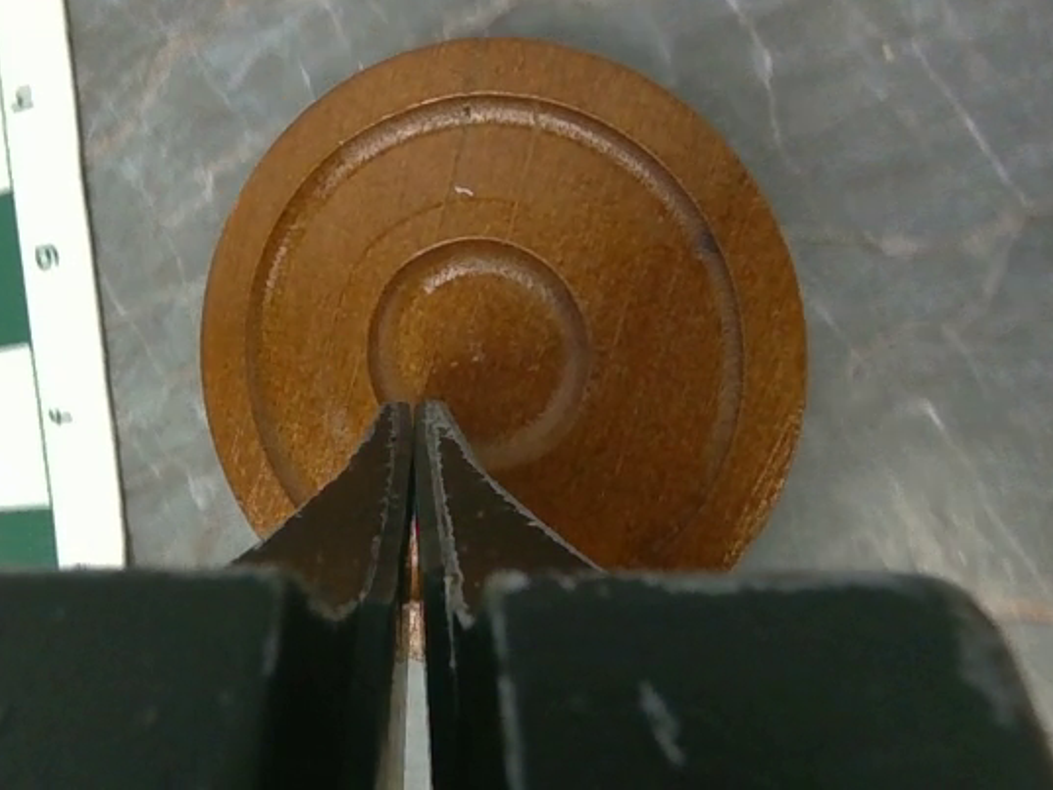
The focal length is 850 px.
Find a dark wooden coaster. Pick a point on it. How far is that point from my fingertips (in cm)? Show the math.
Where the fingertips would meet: at (416, 420), depth ≈ 14.9 cm
Dark wooden coaster: at (499, 251), depth ≈ 14.4 cm
Forward = object depth − fingertip depth = 14.4 − 14.9 = -0.5 cm
Right of the fingertips ≈ 1.4 cm
Down from the fingertips ≈ -2.9 cm
Straight-line distance = √(forward² + right² + down²) = √((-0.5)² + 1.4² + (-2.9)²) = 3.3 cm
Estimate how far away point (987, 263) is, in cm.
12.7
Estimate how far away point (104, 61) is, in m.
0.186
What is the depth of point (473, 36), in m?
0.155
